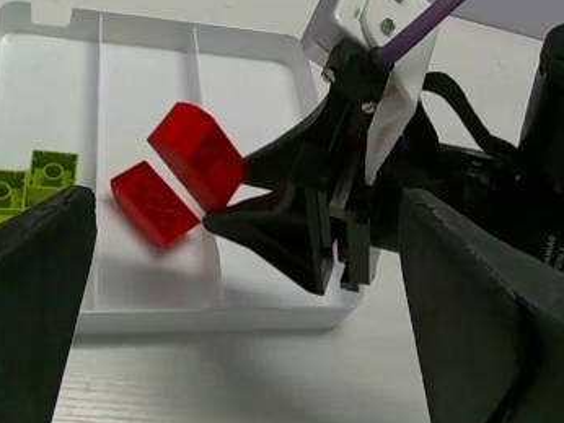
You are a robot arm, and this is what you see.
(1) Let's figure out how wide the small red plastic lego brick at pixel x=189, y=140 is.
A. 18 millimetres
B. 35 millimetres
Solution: B.
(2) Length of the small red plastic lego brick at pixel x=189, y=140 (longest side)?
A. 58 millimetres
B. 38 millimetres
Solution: A.
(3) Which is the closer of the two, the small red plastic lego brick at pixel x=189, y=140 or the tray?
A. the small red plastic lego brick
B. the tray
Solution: A.
